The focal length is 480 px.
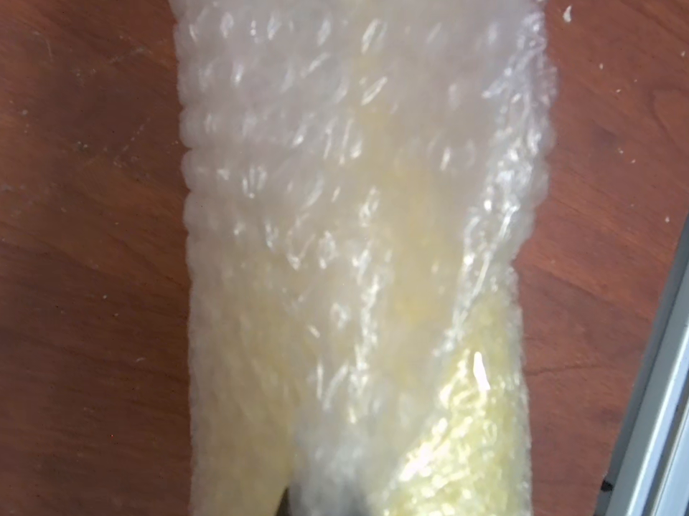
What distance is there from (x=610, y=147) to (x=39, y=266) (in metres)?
0.23

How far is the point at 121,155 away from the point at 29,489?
101mm

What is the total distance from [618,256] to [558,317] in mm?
42

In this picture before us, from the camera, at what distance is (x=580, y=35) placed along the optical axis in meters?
0.21

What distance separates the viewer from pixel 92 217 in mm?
147

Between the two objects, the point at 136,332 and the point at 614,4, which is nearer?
the point at 136,332

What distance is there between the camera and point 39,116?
0.14 m

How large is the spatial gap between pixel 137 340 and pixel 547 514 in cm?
19.4

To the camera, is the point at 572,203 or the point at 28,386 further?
the point at 572,203

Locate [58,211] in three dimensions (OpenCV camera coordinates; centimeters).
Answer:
(-8.7, -1.4, 14.3)

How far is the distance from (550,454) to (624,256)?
91 mm

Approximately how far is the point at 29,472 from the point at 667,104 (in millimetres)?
294

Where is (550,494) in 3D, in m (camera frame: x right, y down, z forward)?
(0.093, 0.100, 0.230)

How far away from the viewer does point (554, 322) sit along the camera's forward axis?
21.9 cm

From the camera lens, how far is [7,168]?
137 millimetres

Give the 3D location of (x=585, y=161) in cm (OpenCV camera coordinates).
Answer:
(10.6, -4.0, 21.5)

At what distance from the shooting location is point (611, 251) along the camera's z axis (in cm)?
22.7

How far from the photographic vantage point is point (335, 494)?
7.9 cm

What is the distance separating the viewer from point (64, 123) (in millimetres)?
141

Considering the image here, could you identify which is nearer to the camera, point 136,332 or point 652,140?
point 136,332

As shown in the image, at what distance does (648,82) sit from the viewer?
0.22m
